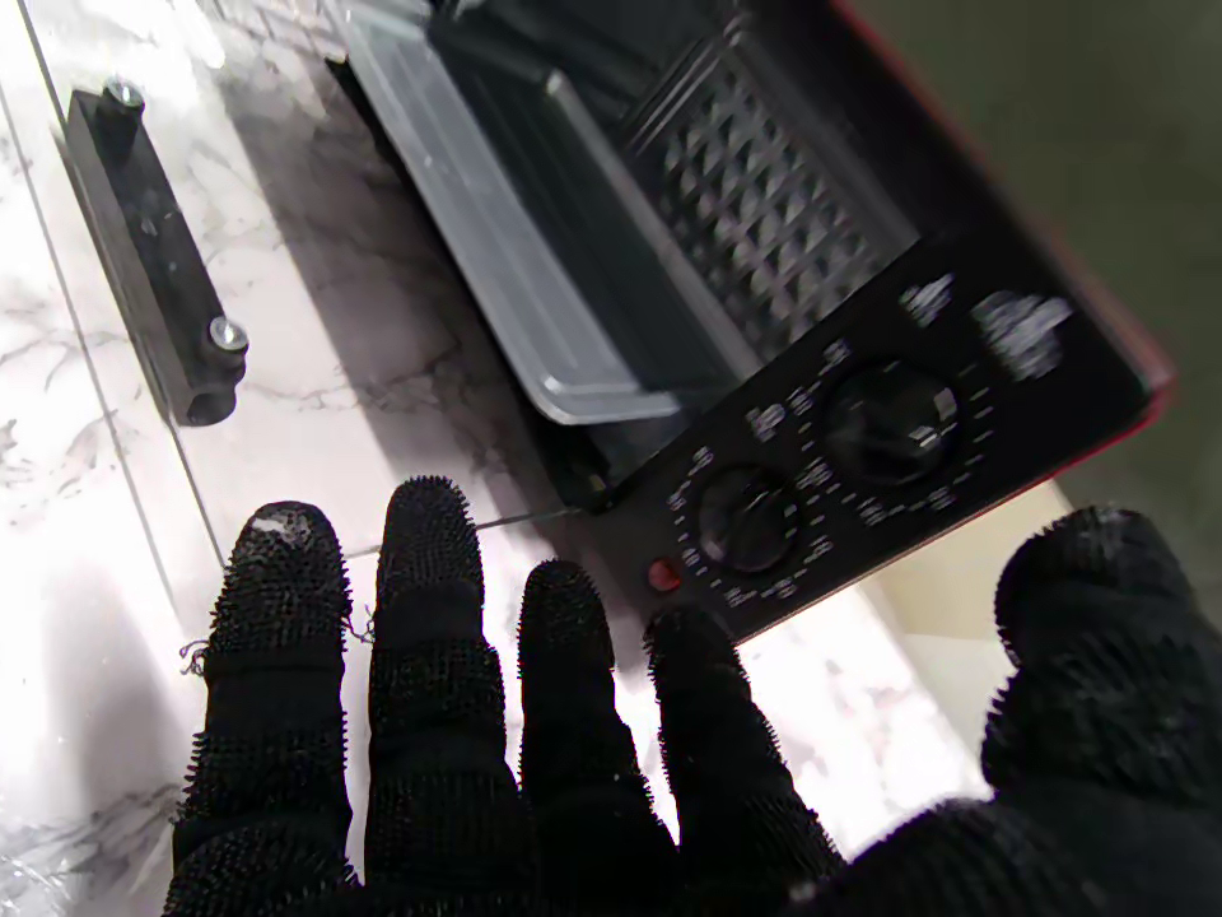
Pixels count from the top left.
**For a two-finger grasp, how wide is the timer knob located at (746, 507) (millimetres)? Leave out the unit.**
36

**I'd like the distance from the camera to the timer knob located at (746, 507). Use millimetres. Leave out the unit.**
235

